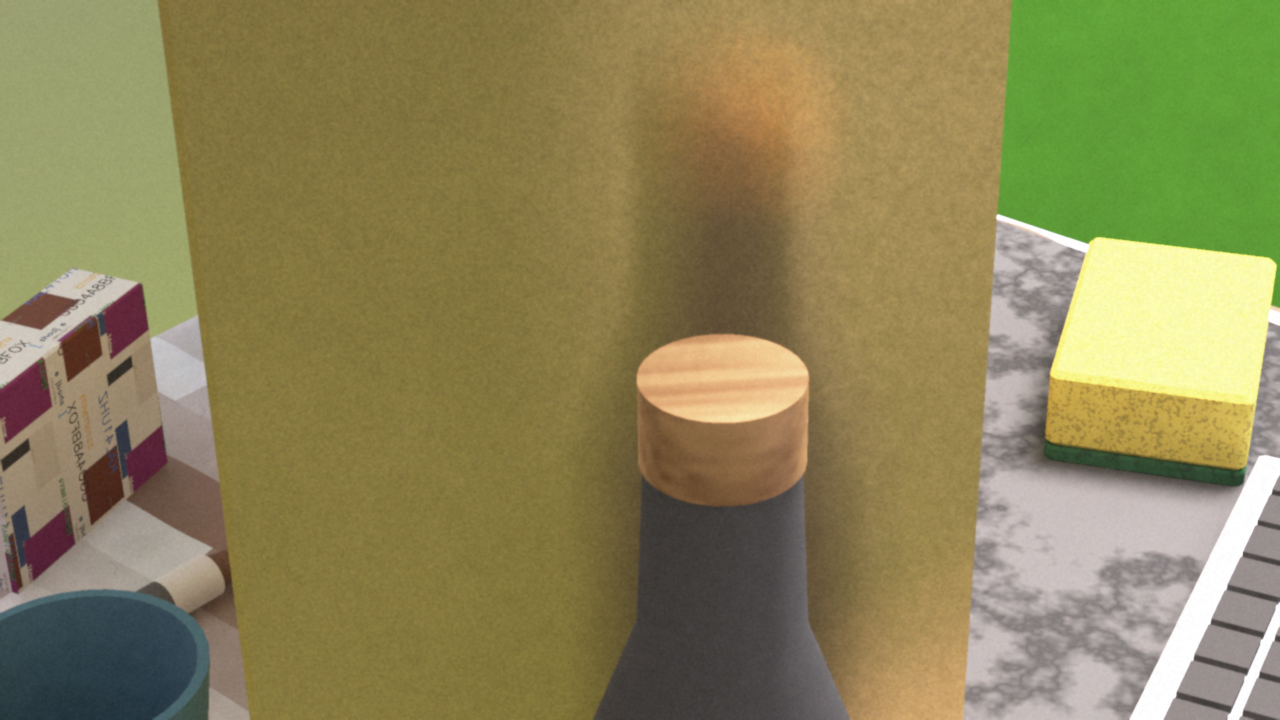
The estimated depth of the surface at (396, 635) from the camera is 516 mm.
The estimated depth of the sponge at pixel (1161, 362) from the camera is 790 mm.
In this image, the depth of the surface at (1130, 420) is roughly 786 mm.
